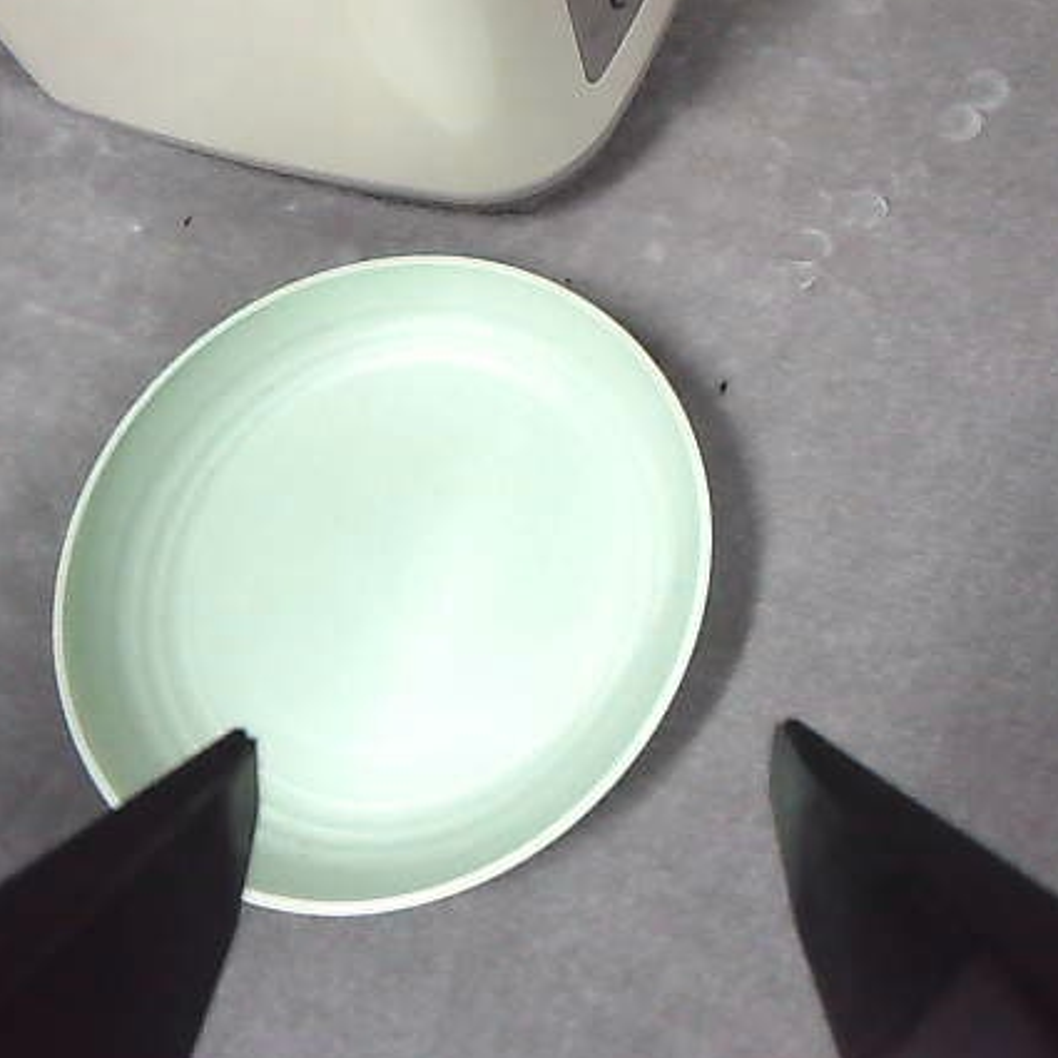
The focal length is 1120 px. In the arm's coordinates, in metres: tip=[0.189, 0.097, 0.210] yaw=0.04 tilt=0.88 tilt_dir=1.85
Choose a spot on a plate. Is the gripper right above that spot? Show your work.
Plate: at (148, 648)
Spot straight below the gripper: (721, 942)
Error right in the picture ≈ -0.167 m
Error up in the picture ≈ 0.087 m
Picture right, in the arm's axes = (cos(yaw), sin(yaw)) = (cos(0.04), sin(0.04)) = (0.999, 0.040)
Picture up, in the arm's axes = (-sin(yaw), cos(yaw)) = (-0.040, 0.999)
Move = error right × picture right + error up × picture up = -0.167 × (0.999, 0.040) + 0.087 × (-0.040, 0.999) = (-0.170, 0.080) m
Goal = tip + move = (0.189, 0.097) + (-0.170, 0.080) = (0.019, 0.177) m
Distance to move = √((-0.170)² + 0.080²) = 0.188 m
Lined up (within 0.02 m)? 0.188 ≥ 0.02, so no
